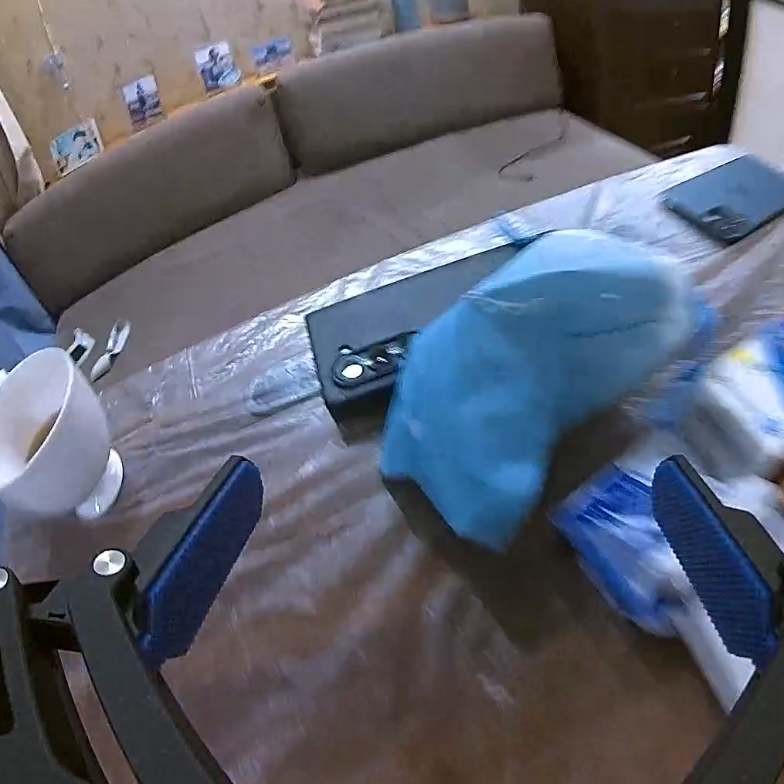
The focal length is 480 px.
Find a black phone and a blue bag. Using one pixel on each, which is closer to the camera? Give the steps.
Black phone: at (372, 361), depth ≈ 23.8 cm
Blue bag: at (519, 371), depth ≈ 16.8 cm
Compare the depths: 16.8 < 23.8
Closer to the camera: blue bag
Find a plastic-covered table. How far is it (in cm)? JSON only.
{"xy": [320, 603], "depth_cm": 17.2}
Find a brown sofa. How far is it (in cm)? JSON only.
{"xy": [272, 170], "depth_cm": 122.3}
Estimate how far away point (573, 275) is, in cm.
17.4
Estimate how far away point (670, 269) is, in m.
0.18
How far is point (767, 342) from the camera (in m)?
0.18
